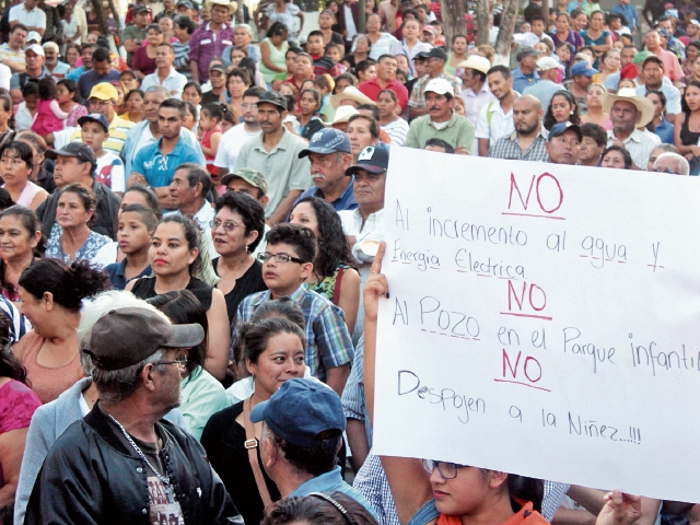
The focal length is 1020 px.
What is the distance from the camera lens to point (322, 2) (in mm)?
22031

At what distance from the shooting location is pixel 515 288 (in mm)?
3066

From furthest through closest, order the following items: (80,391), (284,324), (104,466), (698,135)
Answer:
(698,135)
(284,324)
(80,391)
(104,466)

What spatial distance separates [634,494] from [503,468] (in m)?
0.38

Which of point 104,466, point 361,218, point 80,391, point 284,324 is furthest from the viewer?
point 361,218

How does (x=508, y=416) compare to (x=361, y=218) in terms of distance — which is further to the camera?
(x=361, y=218)

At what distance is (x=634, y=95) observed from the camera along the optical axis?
10703 mm

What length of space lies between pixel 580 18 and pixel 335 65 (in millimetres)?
6814

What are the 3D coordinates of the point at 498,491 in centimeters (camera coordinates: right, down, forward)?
(44, 68, 306)

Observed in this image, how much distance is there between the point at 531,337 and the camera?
303 centimetres

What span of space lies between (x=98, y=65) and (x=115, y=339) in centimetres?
1223

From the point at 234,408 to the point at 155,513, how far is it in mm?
1149

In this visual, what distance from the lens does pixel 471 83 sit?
43.3ft

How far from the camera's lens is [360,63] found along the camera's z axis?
47.3ft

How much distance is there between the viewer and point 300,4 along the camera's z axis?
22047mm

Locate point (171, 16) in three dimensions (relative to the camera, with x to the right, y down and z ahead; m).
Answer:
(-3.25, -4.46, 18.61)

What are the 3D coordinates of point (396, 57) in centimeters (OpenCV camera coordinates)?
(66, -291, 1451)

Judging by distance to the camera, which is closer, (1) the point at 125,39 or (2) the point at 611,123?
(2) the point at 611,123

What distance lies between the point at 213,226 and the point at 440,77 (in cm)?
724

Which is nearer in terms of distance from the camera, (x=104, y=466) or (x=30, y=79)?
(x=104, y=466)

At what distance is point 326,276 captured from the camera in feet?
19.0

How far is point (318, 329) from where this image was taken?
5078mm

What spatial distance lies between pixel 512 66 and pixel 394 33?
2.31 m
